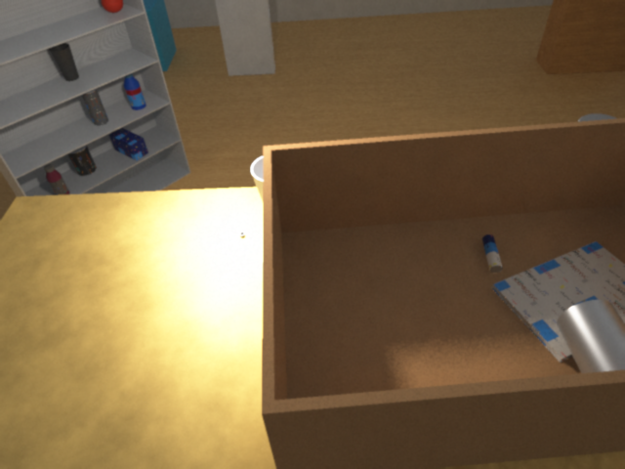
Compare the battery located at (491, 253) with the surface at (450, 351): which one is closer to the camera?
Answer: the surface at (450, 351)
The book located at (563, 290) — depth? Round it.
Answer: 27 in
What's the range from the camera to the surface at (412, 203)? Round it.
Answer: 30 in
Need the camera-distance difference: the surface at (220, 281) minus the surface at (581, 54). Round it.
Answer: -68 in
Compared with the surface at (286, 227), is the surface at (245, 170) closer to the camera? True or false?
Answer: false
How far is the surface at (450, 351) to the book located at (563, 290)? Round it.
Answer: 8 in
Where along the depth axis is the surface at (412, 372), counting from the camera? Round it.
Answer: 24 in
